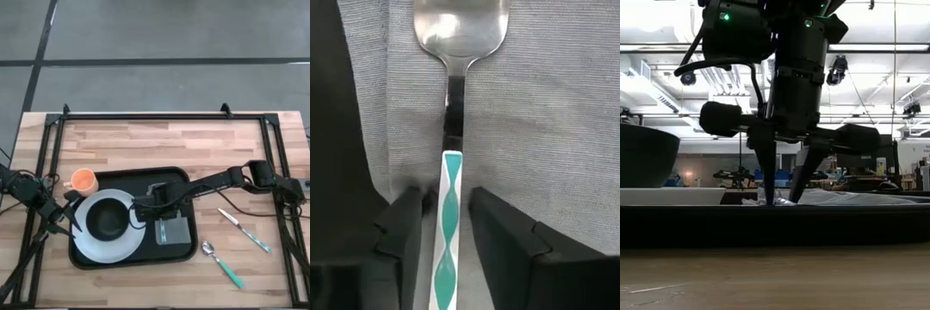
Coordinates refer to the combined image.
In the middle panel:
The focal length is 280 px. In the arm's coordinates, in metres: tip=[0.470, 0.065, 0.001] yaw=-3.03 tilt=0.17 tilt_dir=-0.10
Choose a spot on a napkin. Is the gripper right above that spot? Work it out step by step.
Napkin: pixel (565, 129)
Going straight down, the gripper lands at: (452, 201)
Error right in the image ≈ 0.038 m
Error up in the image ≈ 0.030 m
Image right, in the arm's axes = (cos(yaw), sin(yaw)) = (cos(-3.03), sin(-3.03)) = (-0.994, -0.111)
Image up, in the arm's axes = (-sin(yaw), cos(yaw)) = (0.111, -0.994)
Move = error right × image right + error up × image up = 0.038 × (-0.994, -0.111) + 0.030 × (0.111, -0.994) = (-0.034, -0.034) m
Goal = tip + move = (0.470, 0.065) + (-0.034, -0.034) = (0.436, 0.031) m
Distance to move = √((-0.034)² + (-0.034)²) = 0.048 m
Lined up (within 0.02 m)? 0.048 ≥ 0.02, so no
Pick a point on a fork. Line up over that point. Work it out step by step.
Fork: pixel (451, 103)
Going straight down, the gripper lands at: (452, 201)
Error right in the image ≈ -0.002 m
Error up in the image ≈ 0.038 m
Image right, in the arm's axes = (cos(yaw), sin(yaw)) = (cos(-3.03), sin(-3.03)) = (-0.994, -0.111)
Image up, in the arm's axes = (-sin(yaw), cos(yaw)) = (0.111, -0.994)
Move = error right × image right + error up × image up = -0.002 × (-0.994, -0.111) + 0.038 × (0.111, -0.994) = (0.006, -0.038) m
Goal = tip + move = (0.470, 0.065) + (0.006, -0.038) = (0.476, 0.027) m
Distance to move = √(0.006² + (-0.038)²) = 0.038 m
Lined up before moving (within 0.02 m)? 0.038 ≥ 0.02, so no
